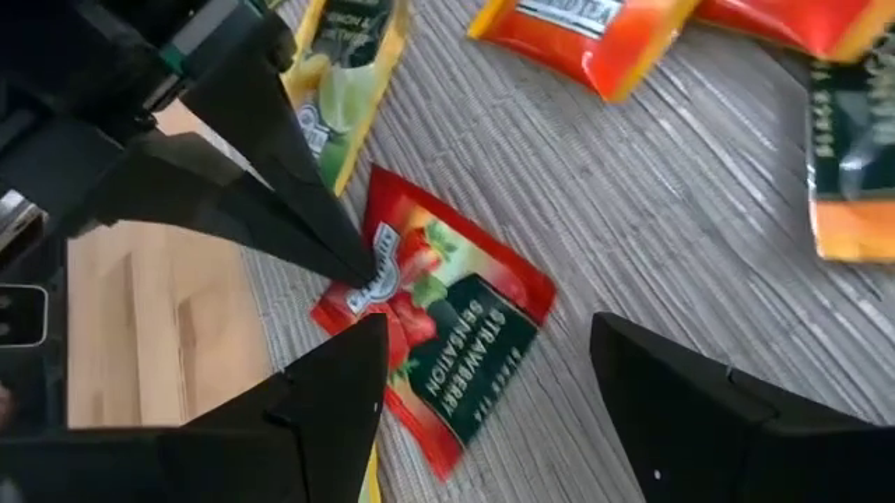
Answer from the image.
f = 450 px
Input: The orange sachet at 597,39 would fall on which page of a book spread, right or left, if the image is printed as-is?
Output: Right
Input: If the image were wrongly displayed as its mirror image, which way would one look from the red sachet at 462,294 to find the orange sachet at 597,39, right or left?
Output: Left
